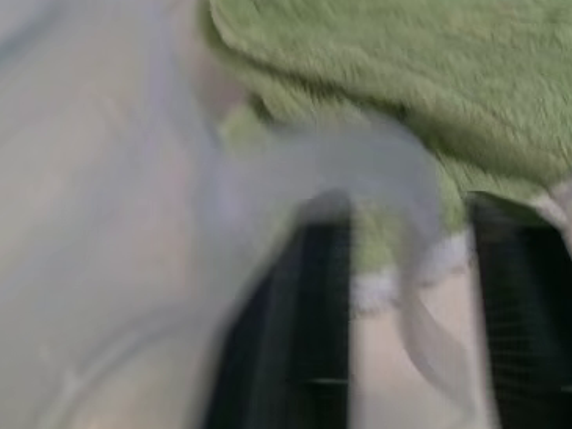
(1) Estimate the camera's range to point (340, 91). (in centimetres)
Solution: From where the picture was taken, point (340, 91) is about 19.9 cm away.
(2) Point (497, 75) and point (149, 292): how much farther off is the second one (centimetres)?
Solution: The offset in depth of point (149, 292) relative to point (497, 75) is 2.8 cm.
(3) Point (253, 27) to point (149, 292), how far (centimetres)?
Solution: The Euclidean distance from point (253, 27) to point (149, 292) measures 9.6 cm.
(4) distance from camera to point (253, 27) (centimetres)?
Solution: The distance between the lens and point (253, 27) is 21.3 cm.
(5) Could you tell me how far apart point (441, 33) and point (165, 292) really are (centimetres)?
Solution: Measured point to point, point (441, 33) and point (165, 292) are 12.4 cm apart.
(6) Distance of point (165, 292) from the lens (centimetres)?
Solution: The depth at point (165, 292) is 20.5 cm.
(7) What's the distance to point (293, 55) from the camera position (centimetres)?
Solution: Relative to the camera, point (293, 55) sits at a depth of 20.5 cm.
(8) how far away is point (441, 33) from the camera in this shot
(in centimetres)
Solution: Looking through the camera, point (441, 33) is about 19.9 cm away.
